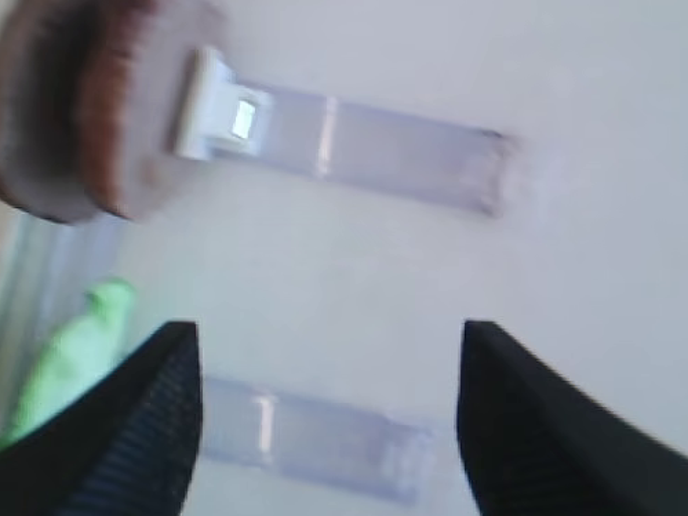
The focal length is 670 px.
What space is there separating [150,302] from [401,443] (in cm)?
12.0

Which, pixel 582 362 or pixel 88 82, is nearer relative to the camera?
pixel 88 82

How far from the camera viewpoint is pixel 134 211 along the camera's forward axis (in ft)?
0.711

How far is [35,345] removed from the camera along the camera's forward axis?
288mm

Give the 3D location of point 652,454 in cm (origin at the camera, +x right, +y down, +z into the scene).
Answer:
(3.5, 2.2, 7.8)

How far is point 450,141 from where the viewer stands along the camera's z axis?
10.61 inches

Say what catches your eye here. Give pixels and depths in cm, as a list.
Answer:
- meat patties (80, 111): 18.7 cm

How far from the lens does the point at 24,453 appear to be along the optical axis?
0.252ft

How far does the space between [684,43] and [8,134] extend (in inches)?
9.58

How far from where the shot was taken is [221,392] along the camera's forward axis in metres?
0.285

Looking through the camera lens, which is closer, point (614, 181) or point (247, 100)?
point (247, 100)

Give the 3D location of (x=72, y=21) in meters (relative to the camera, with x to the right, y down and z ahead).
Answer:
(-0.081, -0.070, 0.197)

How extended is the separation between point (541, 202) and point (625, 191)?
1.28 inches

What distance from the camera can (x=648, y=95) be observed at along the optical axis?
264 millimetres

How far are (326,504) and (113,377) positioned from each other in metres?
0.211

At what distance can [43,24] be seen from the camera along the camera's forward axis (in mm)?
189

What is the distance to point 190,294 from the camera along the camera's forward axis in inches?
11.12

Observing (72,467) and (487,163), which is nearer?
(72,467)
